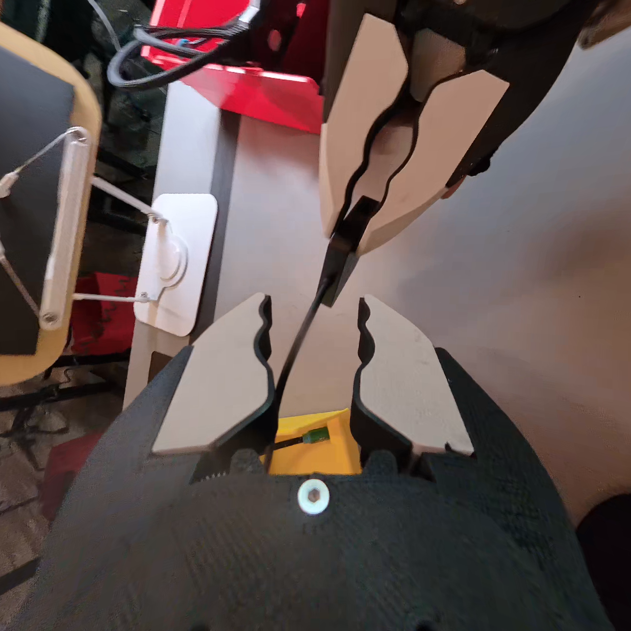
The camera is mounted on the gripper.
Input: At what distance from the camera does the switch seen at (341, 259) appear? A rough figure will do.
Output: About 15 cm.
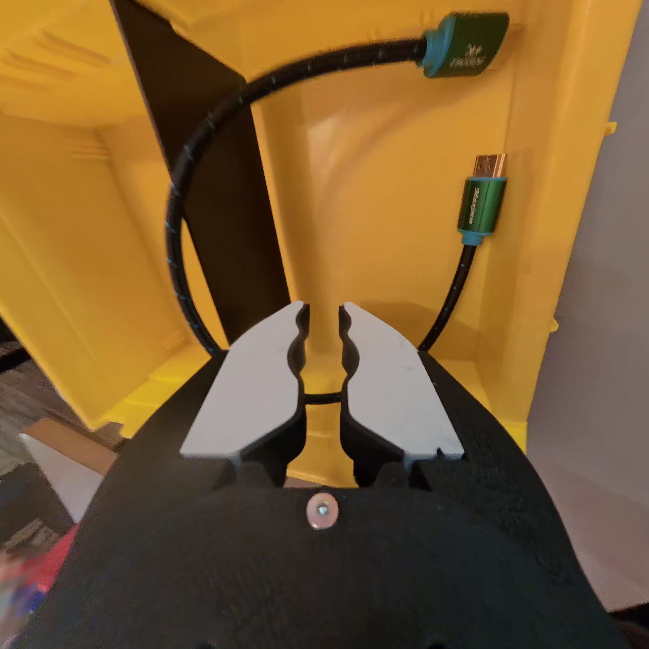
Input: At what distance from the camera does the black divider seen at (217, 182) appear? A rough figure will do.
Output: About 13 cm.
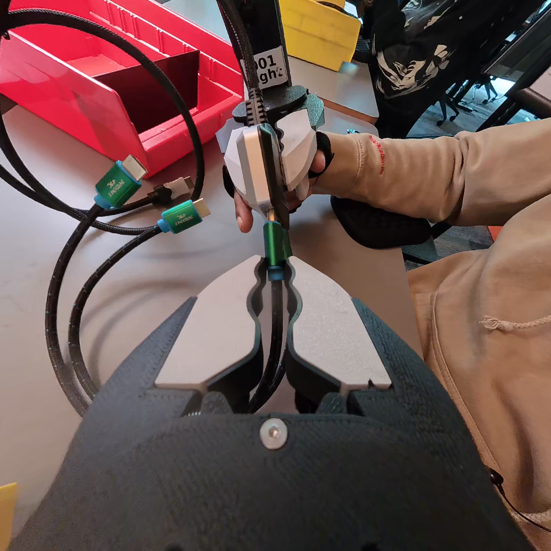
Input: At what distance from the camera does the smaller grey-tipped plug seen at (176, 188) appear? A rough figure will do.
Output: About 28 cm.
